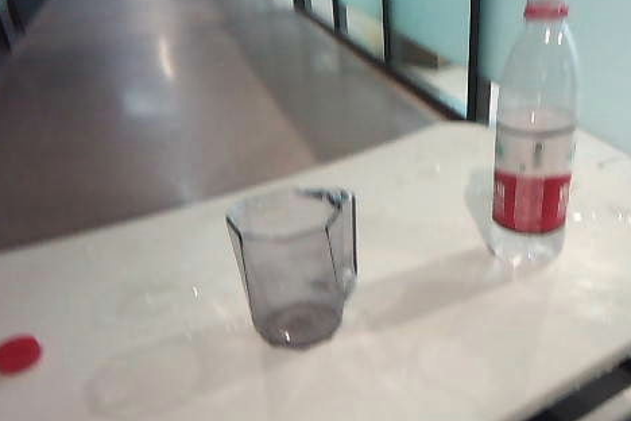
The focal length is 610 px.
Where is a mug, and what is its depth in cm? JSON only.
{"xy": [295, 265], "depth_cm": 41.5}
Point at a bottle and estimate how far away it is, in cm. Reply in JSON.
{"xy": [535, 132], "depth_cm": 47.9}
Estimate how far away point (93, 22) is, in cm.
467.0
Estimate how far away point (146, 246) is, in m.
0.603
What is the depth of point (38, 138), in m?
2.781
